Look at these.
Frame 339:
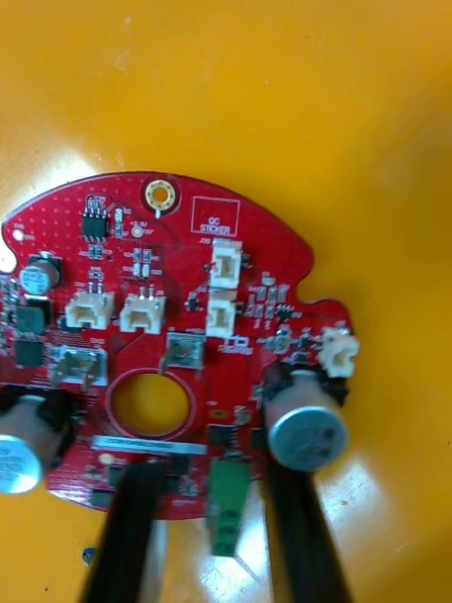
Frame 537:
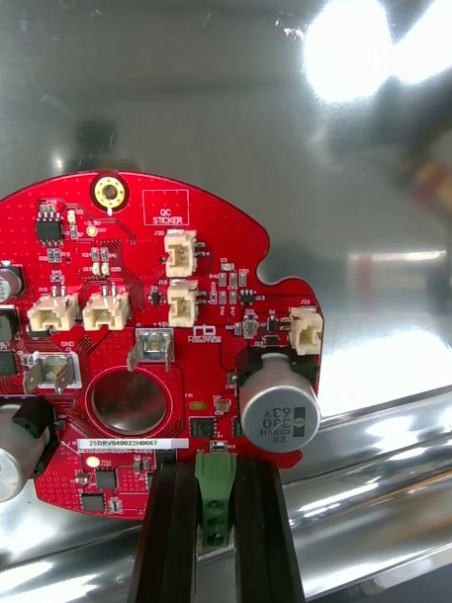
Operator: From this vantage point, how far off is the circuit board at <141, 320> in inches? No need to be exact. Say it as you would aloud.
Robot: four inches
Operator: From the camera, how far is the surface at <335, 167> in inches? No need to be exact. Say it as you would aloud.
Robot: five inches
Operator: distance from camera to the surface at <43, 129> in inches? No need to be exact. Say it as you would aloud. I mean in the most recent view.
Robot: four inches
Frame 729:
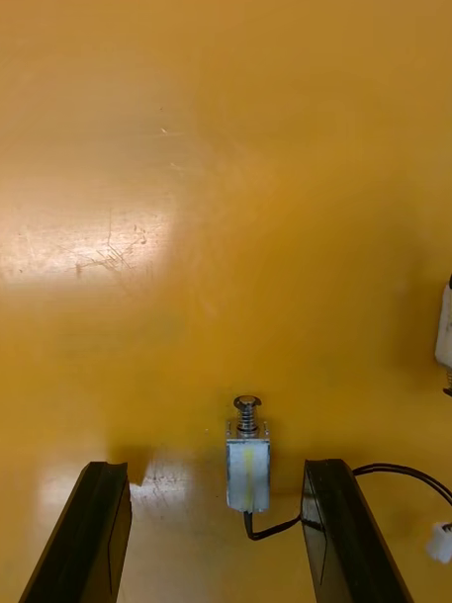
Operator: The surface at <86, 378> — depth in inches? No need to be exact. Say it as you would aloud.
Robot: four inches
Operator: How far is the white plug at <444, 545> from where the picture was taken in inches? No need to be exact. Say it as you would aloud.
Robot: four inches
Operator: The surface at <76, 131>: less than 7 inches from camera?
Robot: yes
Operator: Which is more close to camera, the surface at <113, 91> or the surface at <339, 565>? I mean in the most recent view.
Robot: the surface at <339, 565>
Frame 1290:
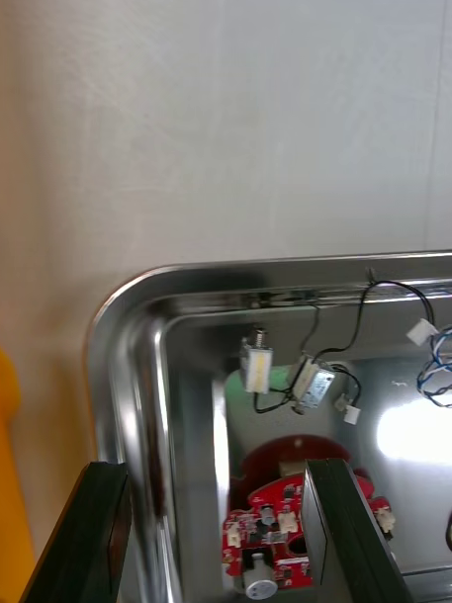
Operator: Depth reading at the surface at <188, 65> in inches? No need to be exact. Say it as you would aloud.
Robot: six inches
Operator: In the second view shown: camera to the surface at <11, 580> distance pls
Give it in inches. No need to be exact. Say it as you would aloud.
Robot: five inches
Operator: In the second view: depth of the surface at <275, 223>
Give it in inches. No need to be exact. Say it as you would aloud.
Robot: five inches
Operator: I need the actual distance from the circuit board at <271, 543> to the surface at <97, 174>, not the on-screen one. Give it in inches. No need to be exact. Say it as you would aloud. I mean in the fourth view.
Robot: eight inches
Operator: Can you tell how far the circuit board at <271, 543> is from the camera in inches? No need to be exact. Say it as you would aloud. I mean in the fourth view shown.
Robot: eight inches
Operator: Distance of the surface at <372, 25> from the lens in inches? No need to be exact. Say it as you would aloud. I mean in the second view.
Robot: four inches
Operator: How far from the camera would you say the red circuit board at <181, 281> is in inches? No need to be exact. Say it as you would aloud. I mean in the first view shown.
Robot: three inches
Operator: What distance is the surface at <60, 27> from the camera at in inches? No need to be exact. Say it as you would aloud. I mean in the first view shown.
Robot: three inches
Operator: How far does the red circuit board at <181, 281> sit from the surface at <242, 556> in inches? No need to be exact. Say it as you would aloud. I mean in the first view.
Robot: three inches
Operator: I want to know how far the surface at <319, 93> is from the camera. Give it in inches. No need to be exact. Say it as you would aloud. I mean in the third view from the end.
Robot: four inches
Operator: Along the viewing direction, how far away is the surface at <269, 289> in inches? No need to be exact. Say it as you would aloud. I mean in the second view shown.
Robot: four inches
